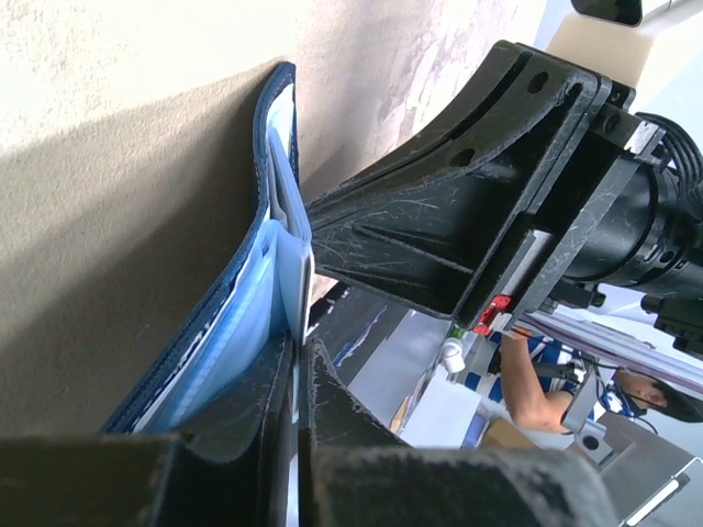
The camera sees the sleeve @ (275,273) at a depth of 0.126 metres.
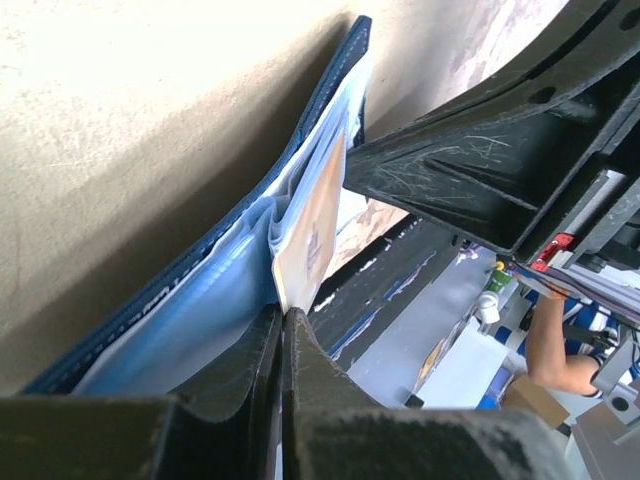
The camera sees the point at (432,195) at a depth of 0.185 metres.
